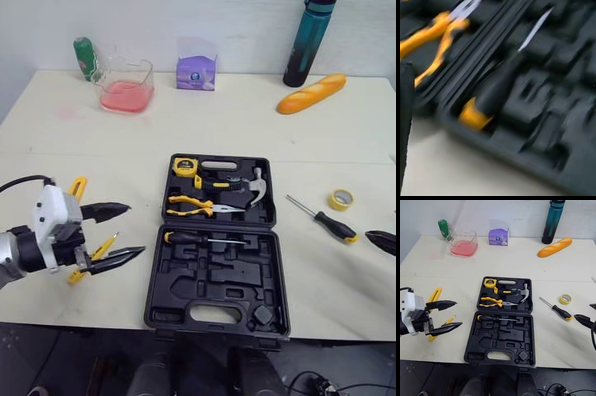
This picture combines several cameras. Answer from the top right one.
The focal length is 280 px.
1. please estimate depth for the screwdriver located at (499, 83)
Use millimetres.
Estimated at 230 millimetres.
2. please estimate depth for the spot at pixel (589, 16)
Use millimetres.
Estimated at 284 millimetres.
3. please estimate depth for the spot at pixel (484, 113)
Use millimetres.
Estimated at 210 millimetres.
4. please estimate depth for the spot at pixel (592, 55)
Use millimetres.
Estimated at 248 millimetres.
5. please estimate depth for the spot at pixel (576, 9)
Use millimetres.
Estimated at 294 millimetres.
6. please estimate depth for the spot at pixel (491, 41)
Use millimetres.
Estimated at 244 millimetres.
